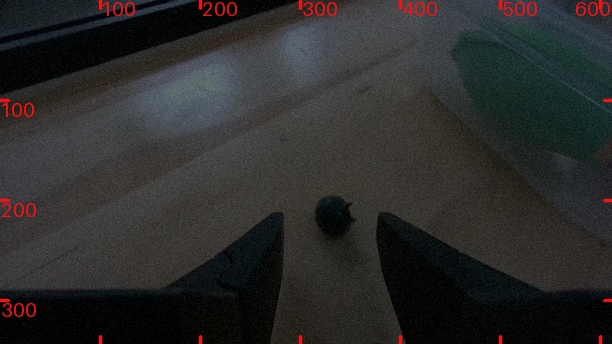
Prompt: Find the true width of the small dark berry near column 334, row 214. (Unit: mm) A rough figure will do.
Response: 16

